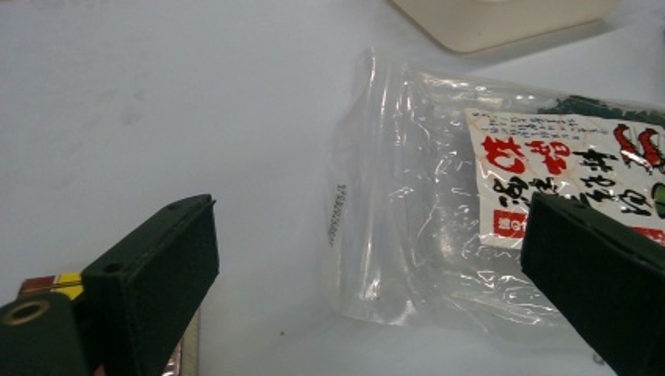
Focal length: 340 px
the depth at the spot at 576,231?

7.6 cm.

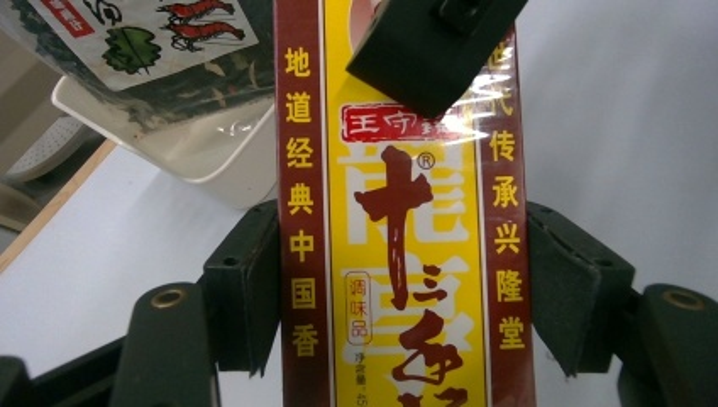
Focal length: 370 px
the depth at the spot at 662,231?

16.5 cm.

